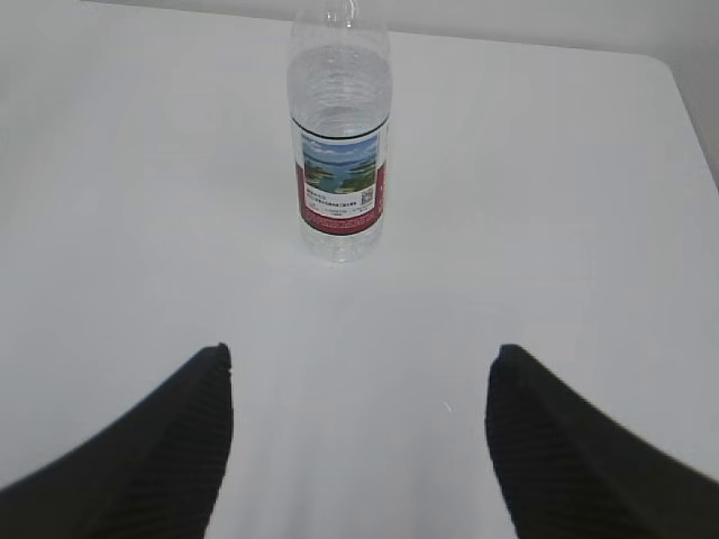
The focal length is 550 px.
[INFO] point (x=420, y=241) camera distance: 43.7 cm
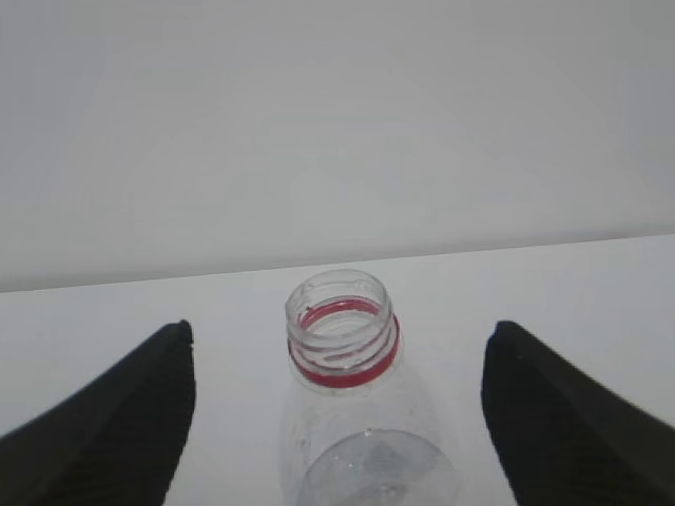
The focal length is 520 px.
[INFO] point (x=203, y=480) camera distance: 33.3 cm
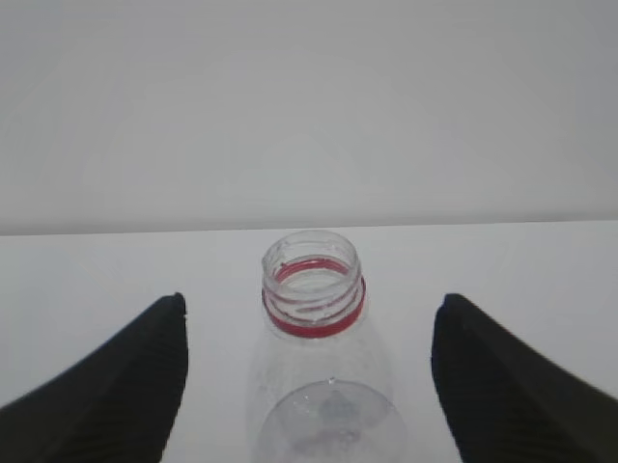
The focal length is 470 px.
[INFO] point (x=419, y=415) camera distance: 31.6 cm
